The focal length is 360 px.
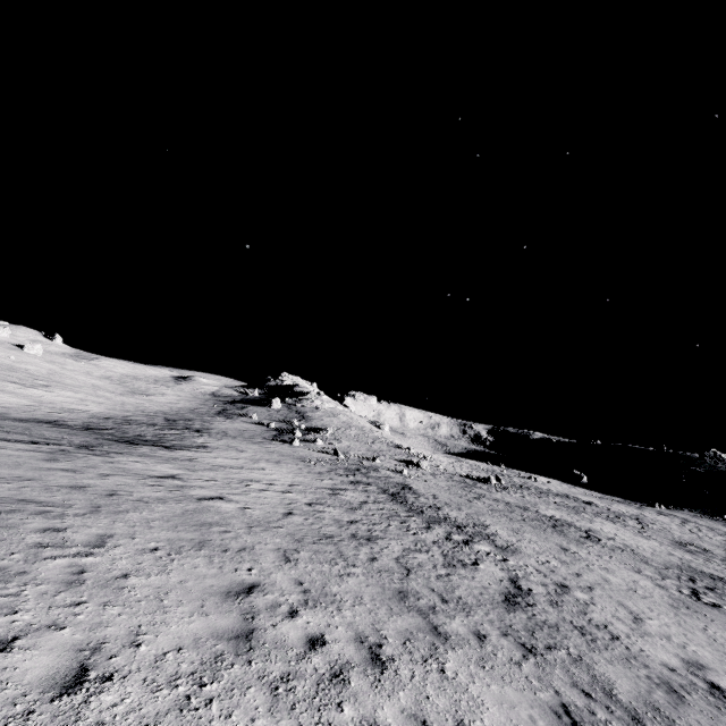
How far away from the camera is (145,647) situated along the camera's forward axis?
4.68m

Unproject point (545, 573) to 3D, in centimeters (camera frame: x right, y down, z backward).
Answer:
(756, 874, -1508)

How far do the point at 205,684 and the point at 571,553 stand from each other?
22263 millimetres

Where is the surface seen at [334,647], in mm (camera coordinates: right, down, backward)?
(-473, 4642, -5930)

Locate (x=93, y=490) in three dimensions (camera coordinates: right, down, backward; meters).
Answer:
(-8.08, 3.83, -10.88)

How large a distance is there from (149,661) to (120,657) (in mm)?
328

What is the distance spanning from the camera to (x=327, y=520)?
15.1m

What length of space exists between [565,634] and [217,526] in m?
9.74

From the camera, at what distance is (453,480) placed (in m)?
50.9

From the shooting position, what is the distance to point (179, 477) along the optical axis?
16.1 metres

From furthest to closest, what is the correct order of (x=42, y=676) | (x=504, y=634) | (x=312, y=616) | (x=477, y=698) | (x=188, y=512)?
(x=188, y=512) → (x=504, y=634) → (x=312, y=616) → (x=477, y=698) → (x=42, y=676)

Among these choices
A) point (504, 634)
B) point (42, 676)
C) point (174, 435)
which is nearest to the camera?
point (42, 676)

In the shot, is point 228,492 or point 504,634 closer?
point 504,634

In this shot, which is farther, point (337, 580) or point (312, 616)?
point (337, 580)

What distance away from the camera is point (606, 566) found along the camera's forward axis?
19094 mm

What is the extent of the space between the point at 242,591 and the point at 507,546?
16078mm

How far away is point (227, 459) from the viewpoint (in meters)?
26.9

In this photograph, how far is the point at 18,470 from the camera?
1091cm

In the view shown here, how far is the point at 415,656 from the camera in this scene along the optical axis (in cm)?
636

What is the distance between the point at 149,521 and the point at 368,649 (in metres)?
6.67

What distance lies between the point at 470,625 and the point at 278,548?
203 inches

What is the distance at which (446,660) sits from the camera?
21.3 feet

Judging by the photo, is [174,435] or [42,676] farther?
[174,435]
